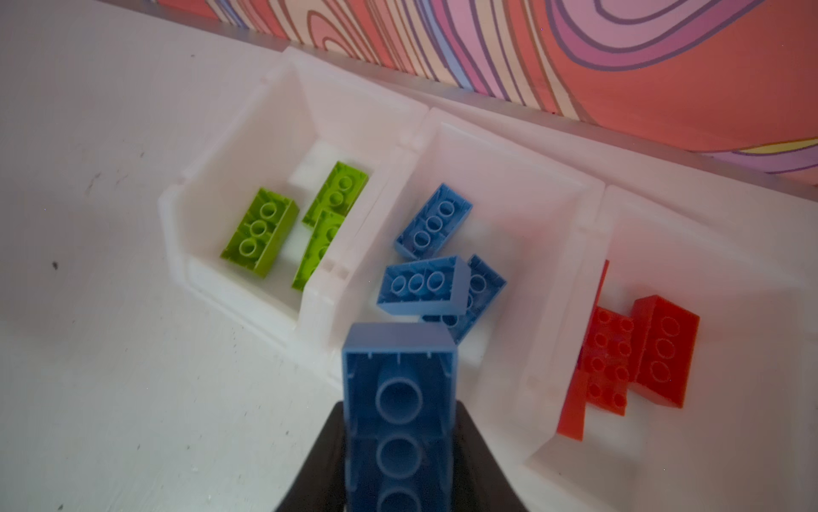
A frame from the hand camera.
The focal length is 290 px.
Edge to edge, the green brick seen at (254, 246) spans 0.037 m.
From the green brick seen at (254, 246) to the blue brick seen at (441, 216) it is 0.154 m.
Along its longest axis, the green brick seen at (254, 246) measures 0.063 m.
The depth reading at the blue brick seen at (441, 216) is 0.229 m.
